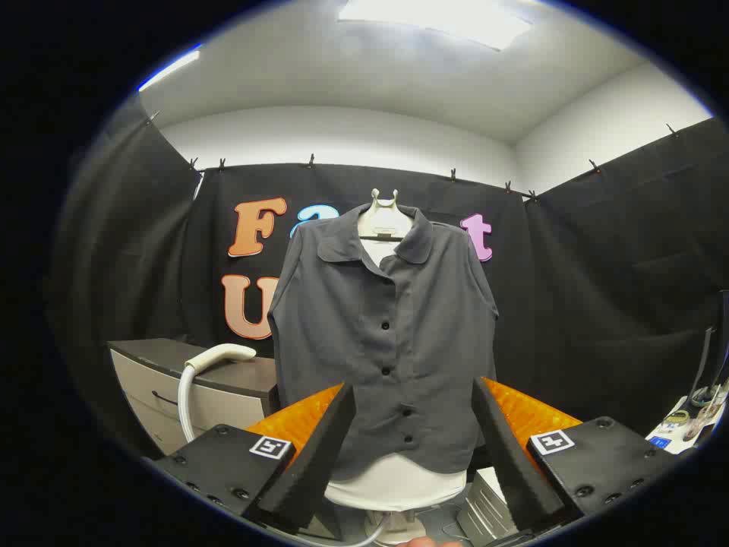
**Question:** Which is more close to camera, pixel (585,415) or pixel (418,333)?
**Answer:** Pixel (418,333).

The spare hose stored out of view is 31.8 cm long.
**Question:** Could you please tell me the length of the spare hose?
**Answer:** 31.8 cm

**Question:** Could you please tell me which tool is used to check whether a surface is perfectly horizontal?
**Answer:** A spirit level

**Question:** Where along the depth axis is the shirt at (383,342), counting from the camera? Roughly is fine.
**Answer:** 44 cm.

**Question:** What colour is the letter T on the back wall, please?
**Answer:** Pinkish purple

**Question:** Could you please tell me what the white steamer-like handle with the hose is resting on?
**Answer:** It is resting on the cabinet at the left.

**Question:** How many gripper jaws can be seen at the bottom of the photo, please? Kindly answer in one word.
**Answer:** Two

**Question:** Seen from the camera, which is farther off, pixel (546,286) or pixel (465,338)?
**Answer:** Pixel (546,286).

